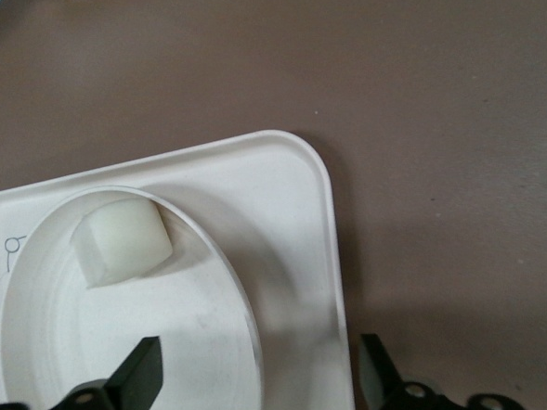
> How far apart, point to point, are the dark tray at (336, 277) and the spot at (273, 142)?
I don't see any dark tray in this image.
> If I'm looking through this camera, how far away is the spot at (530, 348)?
0.145 metres
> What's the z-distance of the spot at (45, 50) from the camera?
0.286 metres
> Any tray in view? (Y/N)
Y
